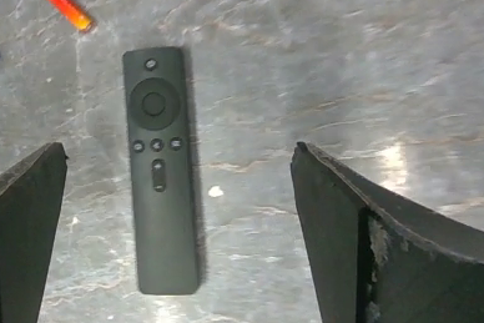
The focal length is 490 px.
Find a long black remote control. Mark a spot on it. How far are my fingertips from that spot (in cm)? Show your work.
Where the fingertips would meet: at (176, 156), depth ~ 14.9 cm
Long black remote control: at (156, 96), depth ~ 29.8 cm
Forward = object depth - fingertip depth = 29.8 - 14.9 = 14.9 cm
Right of the fingertips ~ -1.4 cm
Down from the fingertips ~ -1.8 cm
Total distance = sqrt(forward**2 + right**2 + down**2) = sqrt(14.9**2 + (-1.4)**2 + (-1.8)**2) = 15.1 cm
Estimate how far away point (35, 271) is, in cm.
12.3
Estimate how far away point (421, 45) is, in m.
0.270
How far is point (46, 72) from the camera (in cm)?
33.5
